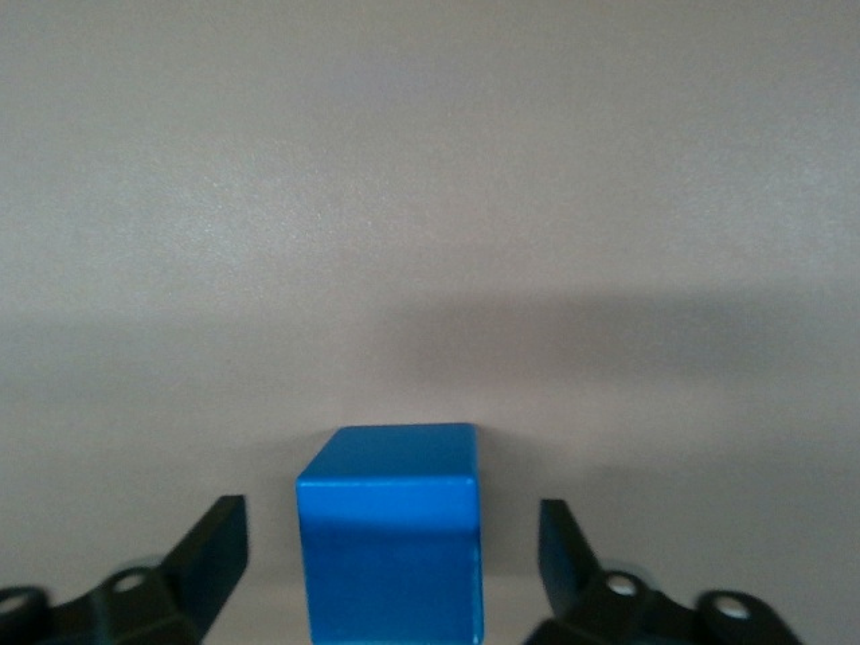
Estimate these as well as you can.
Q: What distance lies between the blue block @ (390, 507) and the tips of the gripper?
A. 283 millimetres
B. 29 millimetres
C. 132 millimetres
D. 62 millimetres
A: B
